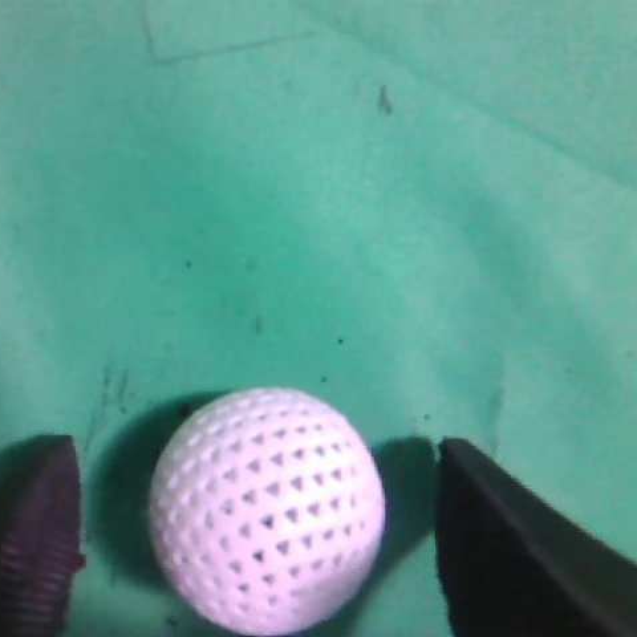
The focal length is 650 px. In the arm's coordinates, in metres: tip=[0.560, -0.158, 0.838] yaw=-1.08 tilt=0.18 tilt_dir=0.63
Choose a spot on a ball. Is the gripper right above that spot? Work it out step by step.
Ball: pixel (266, 507)
Going straight down, the gripper lands at: (252, 431)
Gap right in the picture ≈ 0.002 m
Gap up in the picture ≈ -0.003 m
Picture right, in the arm's axes = (cos(yaw), sin(yaw)) = (cos(-1.08), sin(-1.08)) = (0.471, -0.882)
Picture up, in the arm's axes = (-sin(yaw), cos(yaw)) = (0.882, 0.471)
Move = gap right × picture right + gap up × picture up = 0.002 × (0.471, -0.882) + (-0.003) × (0.882, 0.471) = (-0.002, -0.003) m
New position = tip + move = (0.560, -0.158) + (-0.002, -0.003) = (0.558, -0.161) m
Length of the move = √((-0.002)² + (-0.003)²) = 0.004 m
Lined up (within 0.02 m)? 0.004 < 0.02, so yes
